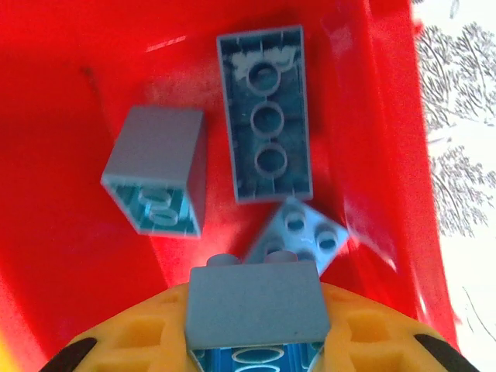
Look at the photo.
Question: Between the claim that the small brick near (298,232) is further left than the tall brick near (158,166) and the claim that the tall brick near (158,166) is further left than the small brick near (298,232), which is mistaken, the first claim or the second claim?
Answer: The first claim.

Question: In 'from the camera, the tall brick near (158,166) is on the ___ of the held brick near (256,314)', which option is incorrect, left or right?
Answer: Right.

Question: Suppose someone insists the held brick near (256,314) is not farther from the camera than the small brick near (298,232). Are they wrong or right?
Answer: Right.

Question: With y measured upward from the image's bottom edge, which of the held brick near (256,314) or the tall brick near (158,166) comes first when sorting by y ascending?
Answer: The held brick.

